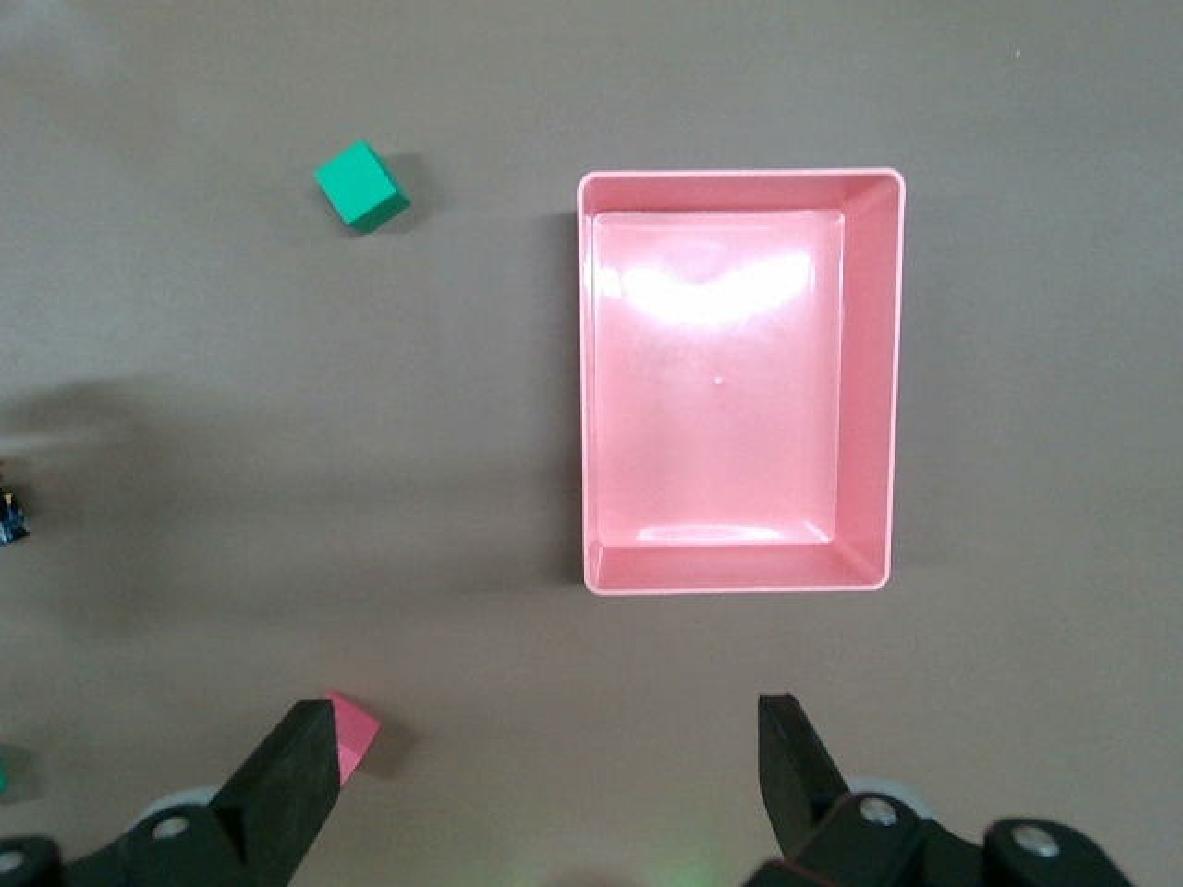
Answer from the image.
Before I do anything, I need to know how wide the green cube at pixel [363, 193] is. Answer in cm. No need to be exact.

The breadth of the green cube at pixel [363, 193] is about 5cm.

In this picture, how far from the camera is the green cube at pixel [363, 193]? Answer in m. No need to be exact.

From the lens, the green cube at pixel [363, 193] is about 0.57m away.

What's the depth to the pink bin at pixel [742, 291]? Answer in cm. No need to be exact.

The range from the camera to the pink bin at pixel [742, 291] is 63cm.

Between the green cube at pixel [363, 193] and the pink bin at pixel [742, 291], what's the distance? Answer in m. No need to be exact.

As the crow flies, the green cube at pixel [363, 193] to the pink bin at pixel [742, 291] is 0.33m.

